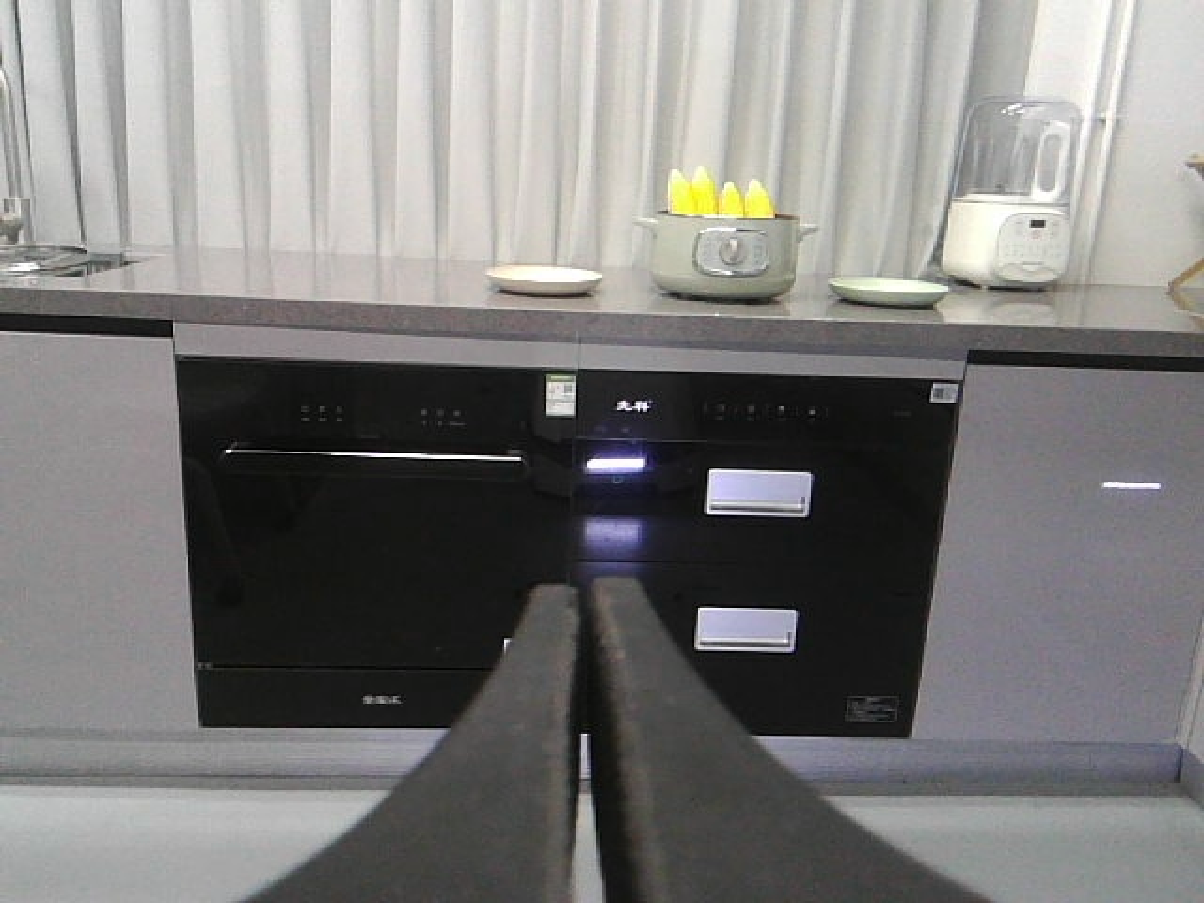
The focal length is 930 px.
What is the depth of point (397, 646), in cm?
149.2
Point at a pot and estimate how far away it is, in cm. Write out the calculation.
Location: (734, 258)
Opposite edges: (652, 253), (795, 258)
Apparent size = √((795 − 652)² + (258 − 253)²) = 143 px
Real size ≈ 22.9 cm
Depth = focal length × real size / apparent size = 930 × 22.9 / 143 = 148.9 cm
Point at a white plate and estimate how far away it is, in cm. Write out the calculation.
Location: (520, 277)
Opposite edges: (490, 280), (601, 280)
Apparent size = 601 − 490 = 111 px
Real size ≈ 17.9 cm
Depth = focal length × real size / apparent size = 930 × 17.9 / 111 = 150.0 cm
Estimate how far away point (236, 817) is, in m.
1.469
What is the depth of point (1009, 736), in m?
1.591
